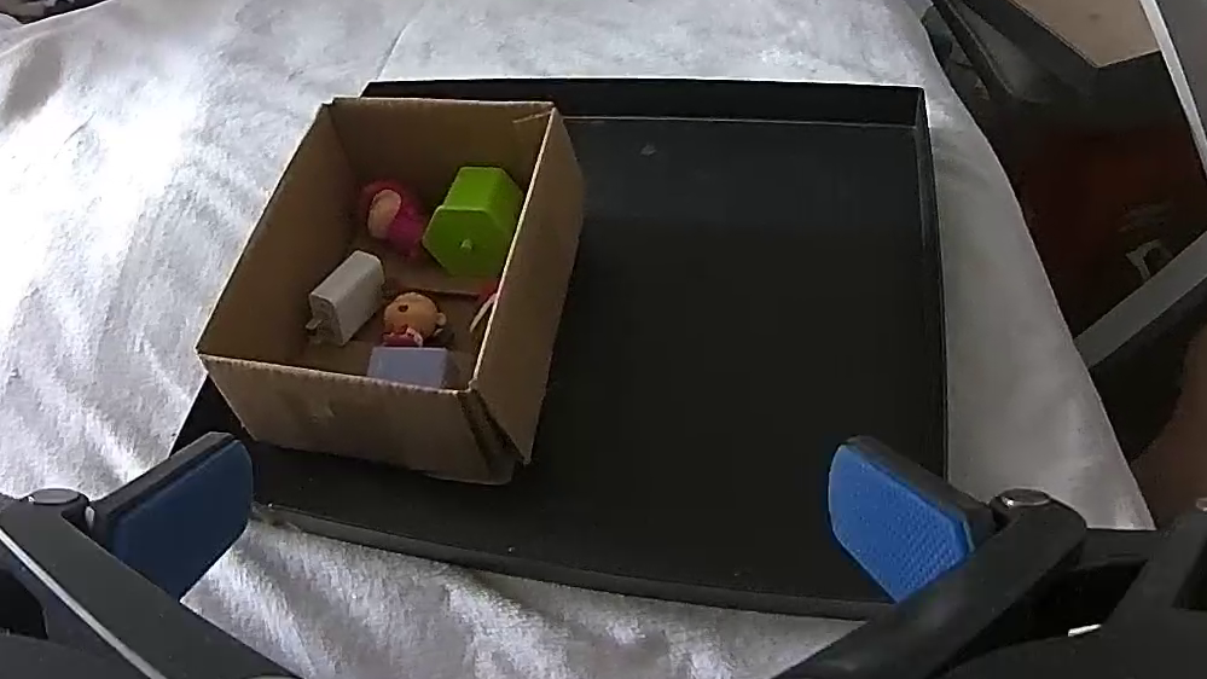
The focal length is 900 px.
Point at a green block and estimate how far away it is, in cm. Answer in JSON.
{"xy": [468, 232], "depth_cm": 48.6}
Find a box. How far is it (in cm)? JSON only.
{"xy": [301, 390], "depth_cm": 39.6}
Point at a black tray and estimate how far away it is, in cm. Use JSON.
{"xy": [737, 205], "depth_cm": 53.3}
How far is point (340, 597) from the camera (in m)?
0.39
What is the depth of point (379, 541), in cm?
40.0
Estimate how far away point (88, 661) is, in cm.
6.0
